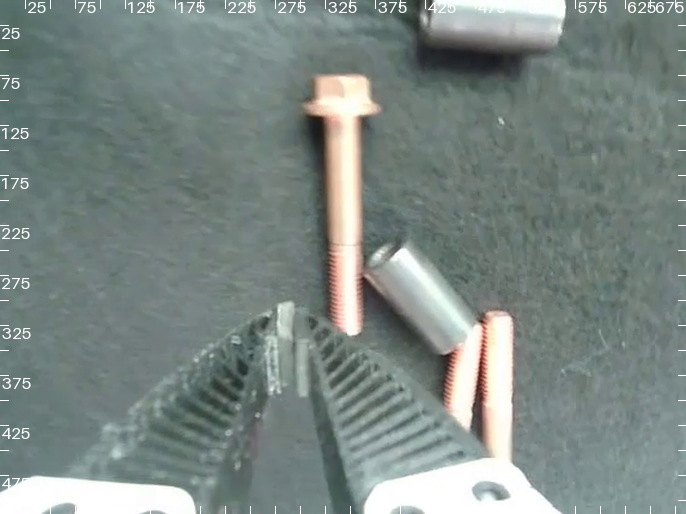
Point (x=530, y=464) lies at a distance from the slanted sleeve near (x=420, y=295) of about 77 mm.
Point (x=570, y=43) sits 151 mm from the camera.
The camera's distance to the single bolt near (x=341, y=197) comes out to 147 mm.
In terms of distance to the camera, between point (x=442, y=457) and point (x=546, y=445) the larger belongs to point (x=546, y=445).
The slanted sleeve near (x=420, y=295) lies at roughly 150 mm from the camera.
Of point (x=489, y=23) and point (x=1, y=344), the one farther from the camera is point (x=1, y=344).
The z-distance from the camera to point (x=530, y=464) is 182 mm.
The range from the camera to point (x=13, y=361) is 161 mm.
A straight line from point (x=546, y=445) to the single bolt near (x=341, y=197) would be 108 mm long.
